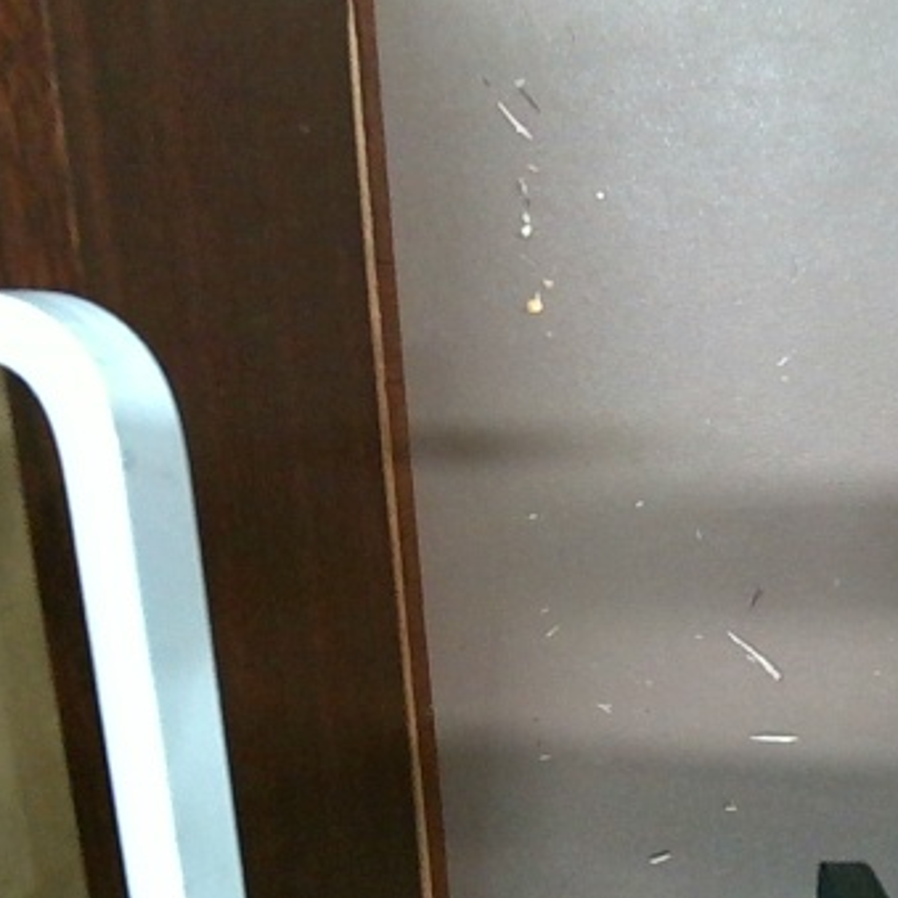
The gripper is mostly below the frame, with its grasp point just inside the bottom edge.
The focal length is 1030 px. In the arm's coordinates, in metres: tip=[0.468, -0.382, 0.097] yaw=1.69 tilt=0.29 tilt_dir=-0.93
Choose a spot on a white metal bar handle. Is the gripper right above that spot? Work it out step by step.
White metal bar handle: at (91, 374)
Where the gripper would land: (645, 650)
Error right in the picture ≈ -0.030 m
Error up in the picture ≈ 0.088 m
Picture right, in the arm's axes = (cos(yaw), sin(yaw)) = (cos(1.69), sin(1.69)) = (-0.119, 0.993)
Picture up, in the arm's axes = (-sin(yaw), cos(yaw)) = (-0.993, -0.119)
Move = error right × picture right + error up × picture up = -0.030 × (-0.119, 0.993) + 0.088 × (-0.993, -0.119) = (-0.084, -0.040) m
New position = tip + move = (0.468, -0.382) + (-0.084, -0.040) = (0.384, -0.422) m
Length of the move = √((-0.084)² + (-0.040)²) = 0.093 m
Lined up (within 0.02 m)? 0.093 ≥ 0.02, so no
